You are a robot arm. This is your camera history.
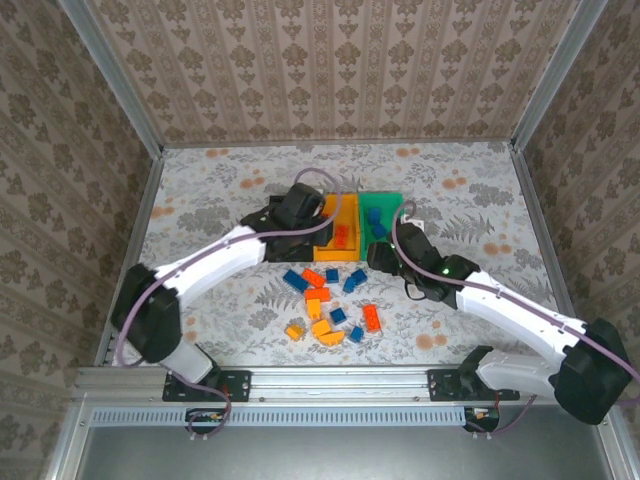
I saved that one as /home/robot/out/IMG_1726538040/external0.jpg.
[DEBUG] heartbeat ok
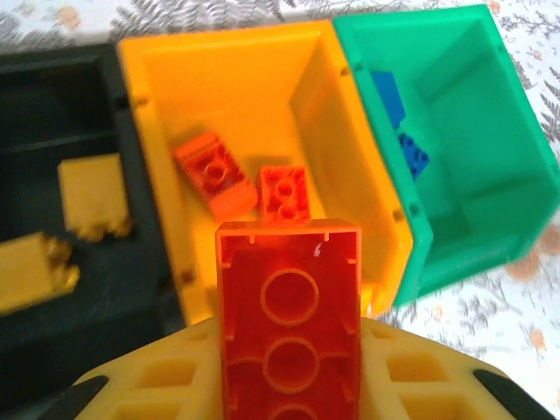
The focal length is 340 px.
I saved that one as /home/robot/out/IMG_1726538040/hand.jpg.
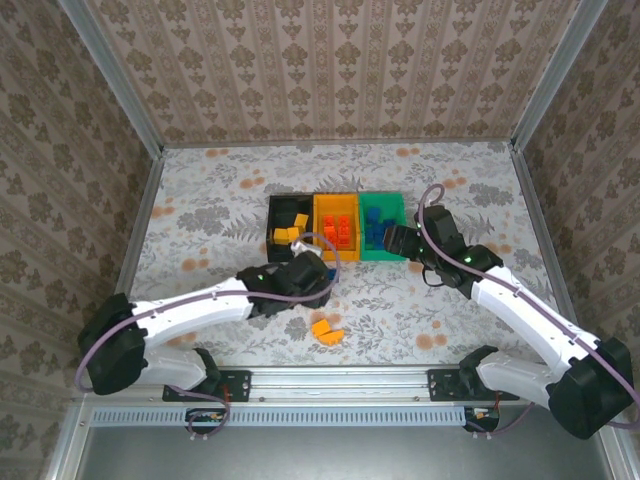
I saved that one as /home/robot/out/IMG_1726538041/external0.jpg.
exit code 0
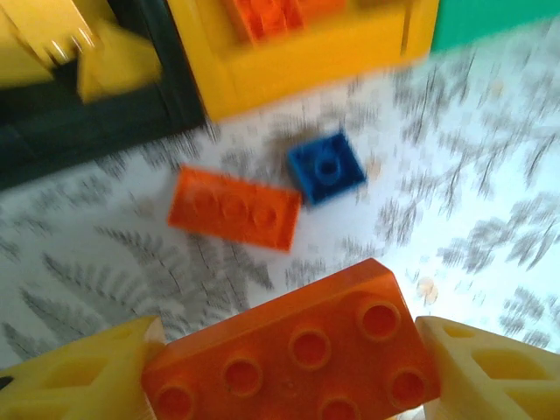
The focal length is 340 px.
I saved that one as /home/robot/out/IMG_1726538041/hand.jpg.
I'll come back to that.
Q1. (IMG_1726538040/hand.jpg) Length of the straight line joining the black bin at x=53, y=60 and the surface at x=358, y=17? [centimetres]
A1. 16.7 cm.

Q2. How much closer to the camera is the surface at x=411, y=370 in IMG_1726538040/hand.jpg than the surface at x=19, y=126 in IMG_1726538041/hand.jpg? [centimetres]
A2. 6.7 cm.

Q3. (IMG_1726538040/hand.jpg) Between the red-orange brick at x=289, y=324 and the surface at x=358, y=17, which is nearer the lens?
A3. The red-orange brick at x=289, y=324.

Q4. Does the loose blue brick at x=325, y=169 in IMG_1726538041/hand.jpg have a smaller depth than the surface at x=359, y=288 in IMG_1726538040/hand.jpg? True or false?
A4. False.

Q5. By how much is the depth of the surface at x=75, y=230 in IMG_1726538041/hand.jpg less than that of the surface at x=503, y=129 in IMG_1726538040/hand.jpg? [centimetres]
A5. 5.7 cm.

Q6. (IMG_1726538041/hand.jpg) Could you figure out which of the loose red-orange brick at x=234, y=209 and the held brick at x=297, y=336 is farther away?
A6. The loose red-orange brick.

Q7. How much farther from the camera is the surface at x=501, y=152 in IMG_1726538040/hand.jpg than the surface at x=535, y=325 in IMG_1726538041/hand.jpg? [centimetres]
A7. 5.0 cm.

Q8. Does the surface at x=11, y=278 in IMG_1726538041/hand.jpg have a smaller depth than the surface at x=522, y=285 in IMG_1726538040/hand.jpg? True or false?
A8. True.

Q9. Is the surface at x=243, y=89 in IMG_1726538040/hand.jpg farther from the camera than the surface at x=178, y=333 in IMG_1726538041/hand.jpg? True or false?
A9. True.

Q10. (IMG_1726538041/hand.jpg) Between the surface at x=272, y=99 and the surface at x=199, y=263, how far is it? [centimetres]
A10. 9.3 cm.

